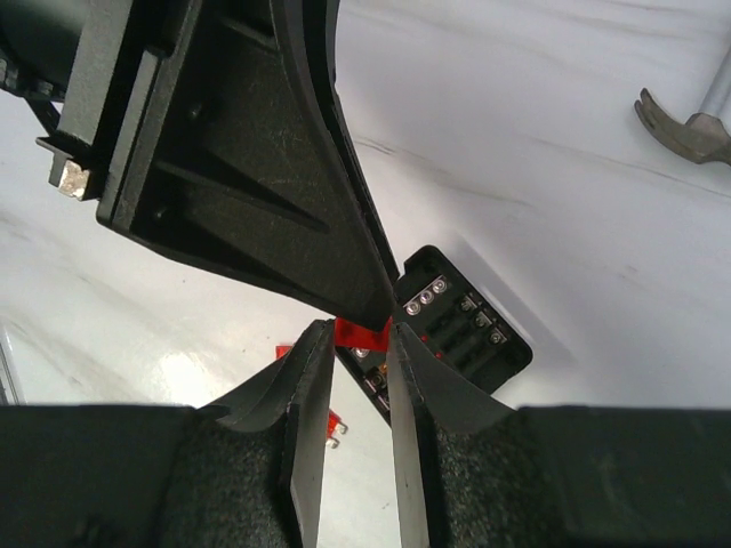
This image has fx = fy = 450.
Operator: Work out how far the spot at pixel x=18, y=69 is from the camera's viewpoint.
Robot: 131 mm.
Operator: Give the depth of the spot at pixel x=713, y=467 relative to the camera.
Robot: 31 mm.
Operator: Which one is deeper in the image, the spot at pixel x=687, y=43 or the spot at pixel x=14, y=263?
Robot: The spot at pixel x=14, y=263.
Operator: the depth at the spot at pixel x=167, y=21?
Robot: 112 mm.
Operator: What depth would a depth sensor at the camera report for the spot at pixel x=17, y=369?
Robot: 333 mm.
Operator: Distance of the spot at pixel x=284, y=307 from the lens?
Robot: 306 mm.
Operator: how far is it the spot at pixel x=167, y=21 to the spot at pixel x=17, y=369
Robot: 335 mm.
